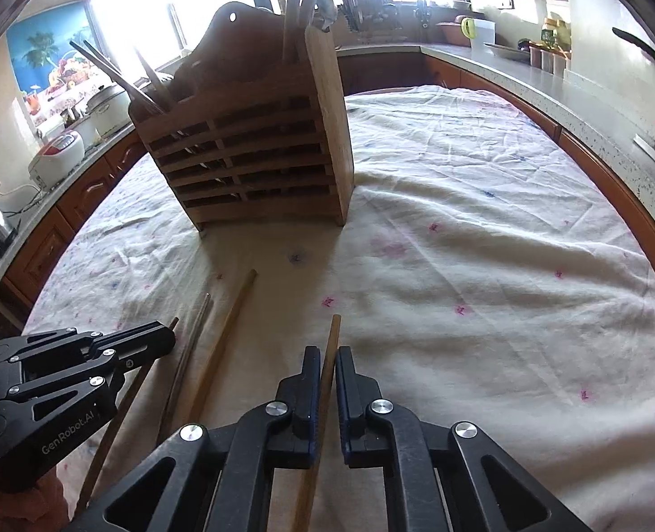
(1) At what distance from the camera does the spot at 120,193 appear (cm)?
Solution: The camera is 37.1 centimetres from the spot at 120,193.
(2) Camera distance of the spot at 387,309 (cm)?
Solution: The spot at 387,309 sits about 13.7 centimetres away.
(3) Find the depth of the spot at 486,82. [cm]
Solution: It's about 39.3 centimetres away.
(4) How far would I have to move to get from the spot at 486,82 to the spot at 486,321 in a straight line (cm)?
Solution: They're about 54.1 centimetres apart.
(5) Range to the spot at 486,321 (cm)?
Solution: Roughly 12.0 centimetres from the viewpoint.
